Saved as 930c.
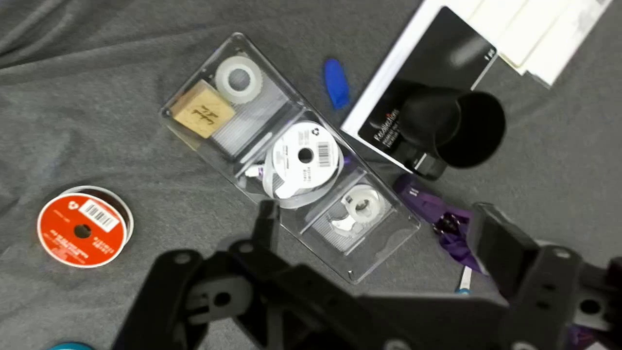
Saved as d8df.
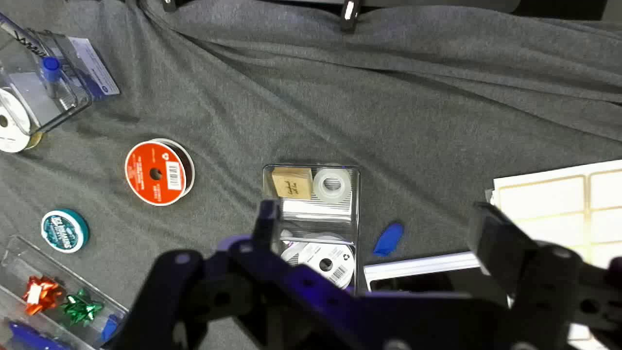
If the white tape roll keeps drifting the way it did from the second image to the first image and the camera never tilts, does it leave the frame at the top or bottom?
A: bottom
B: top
B
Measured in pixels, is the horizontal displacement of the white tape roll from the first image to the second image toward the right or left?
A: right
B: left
A
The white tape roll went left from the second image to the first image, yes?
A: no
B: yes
B
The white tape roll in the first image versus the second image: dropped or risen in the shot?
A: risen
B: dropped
A
